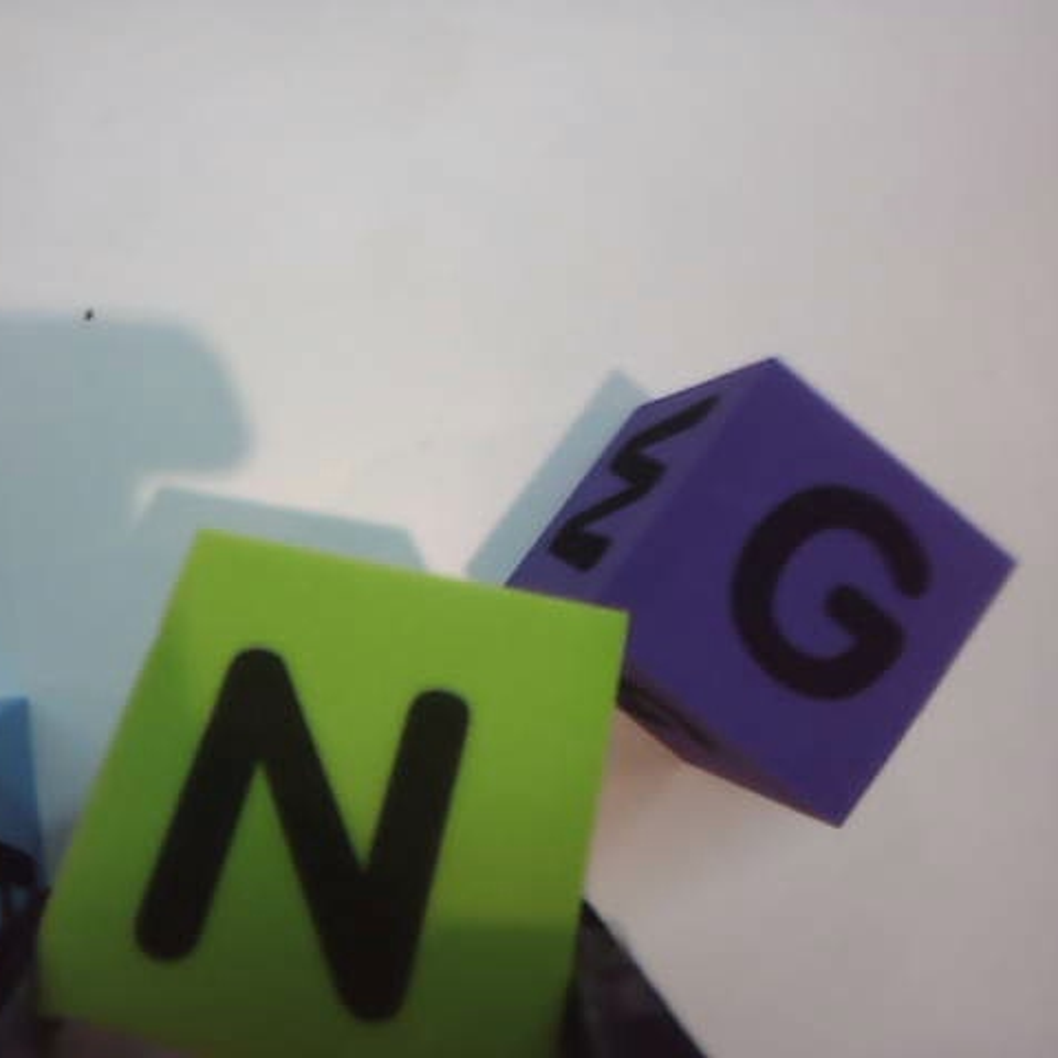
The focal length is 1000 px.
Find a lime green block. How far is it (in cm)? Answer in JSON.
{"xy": [450, 699], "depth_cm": 9.4}
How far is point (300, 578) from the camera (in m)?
0.098
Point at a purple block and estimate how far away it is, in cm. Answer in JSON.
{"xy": [799, 583], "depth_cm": 14.6}
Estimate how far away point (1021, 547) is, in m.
0.210
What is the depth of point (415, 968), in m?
0.087
